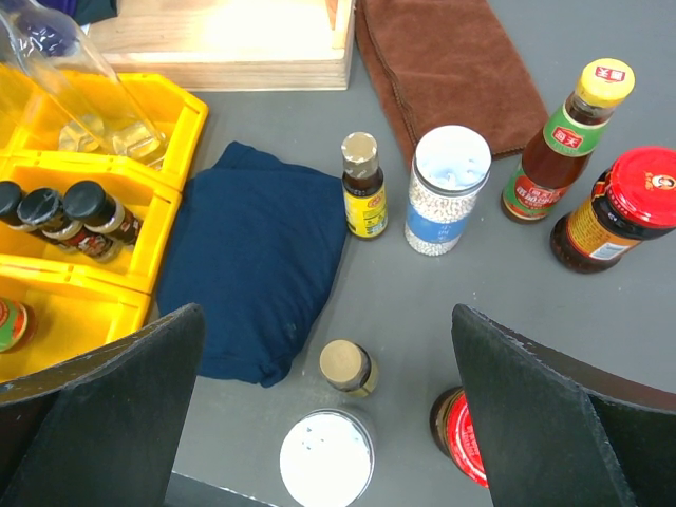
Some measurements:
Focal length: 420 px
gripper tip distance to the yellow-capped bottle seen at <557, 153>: 274 mm
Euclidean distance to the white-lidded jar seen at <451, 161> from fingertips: 205 mm
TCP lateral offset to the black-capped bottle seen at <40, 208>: Left 276 mm
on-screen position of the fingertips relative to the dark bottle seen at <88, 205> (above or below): Below
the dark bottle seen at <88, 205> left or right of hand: Left
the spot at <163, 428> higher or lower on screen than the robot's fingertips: Lower
